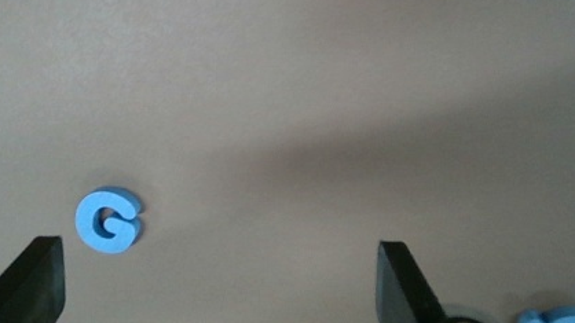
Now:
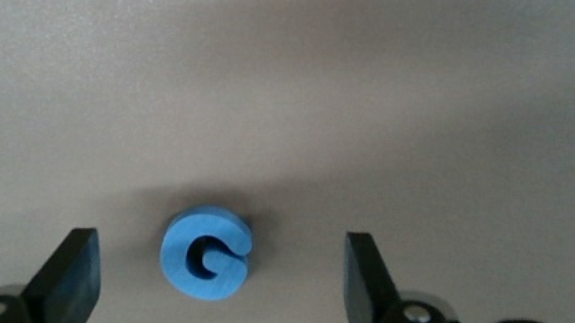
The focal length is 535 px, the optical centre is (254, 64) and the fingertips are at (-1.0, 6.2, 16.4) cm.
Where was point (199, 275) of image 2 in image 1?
[104, 235]
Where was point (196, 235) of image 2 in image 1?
[97, 207]
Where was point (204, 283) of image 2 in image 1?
[107, 241]
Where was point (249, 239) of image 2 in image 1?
[134, 207]
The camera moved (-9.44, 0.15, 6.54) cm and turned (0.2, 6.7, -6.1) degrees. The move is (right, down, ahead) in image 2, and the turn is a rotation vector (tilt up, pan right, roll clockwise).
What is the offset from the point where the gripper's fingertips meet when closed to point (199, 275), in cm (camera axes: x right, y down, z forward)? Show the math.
In image 1: (104, 235)
Lens distortion: small
With the camera's turn undone = (104, 235) rotated by (-0.2, -6.7, 6.1) degrees = (15, 223)
Parallax in x = 15 - 199 = -184 px
Pixels from centre = 15 - 254 = -239 px
Depth = (focal length × move right - pixels from centre × move ahead) / parallax = (535 × (-9.44) - (-239) × 6.54) / (-184) = (-5050.4 - (-1563.06)) / (-184) = -3487.34 / (-184) = 19.0 cm
Right of the camera = (x - centre x) × depth / focal length = (199 - 254) × 19.0 / 535 = -2.0 cm
Down from the camera = (y - centre y) × depth / focal length = (275 - 64) × 19.0 / 535 = 7.5 cm
From the fingertips = (right, down, depth) - fingertips = (-2.0, 7.5, 19.0) - (-1.0, 6.2, 16.4) = (-1.0, 1.3, 2.6) cm
Would the fingertips close on that exact spot? no
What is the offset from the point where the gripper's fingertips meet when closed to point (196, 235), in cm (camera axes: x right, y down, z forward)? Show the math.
In image 1: (97, 207)
Lens distortion: small
With the camera's turn undone = (97, 207) rotated by (-0.2, -6.7, 6.1) degrees = (11, 194)
Parallax in x = 11 - 196 = -185 px
Pixels from centre = 11 - 254 = -243 px
Depth = (focal length × move right - pixels from centre × move ahead) / parallax = (535 × (-9.44) - (-243) × 6.54) / (-185) = (-5050.4 - (-1589.22)) / (-185) = -3461.18 / (-185) = 18.7 cm
Right of the camera = (x - centre x) × depth / focal length = (196 - 254) × 18.7 / 535 = -2.0 cm
Down from the camera = (y - centre y) × depth / focal length = (235 - 64) × 18.7 / 535 = 6.0 cm
From the fingertips = (right, down, depth) - fingertips = (-2.0, 6.0, 18.7) - (-1.0, 6.2, 16.4) = (-1.0, -0.2, 2.3) cm
Would the fingertips close on that exact spot? no
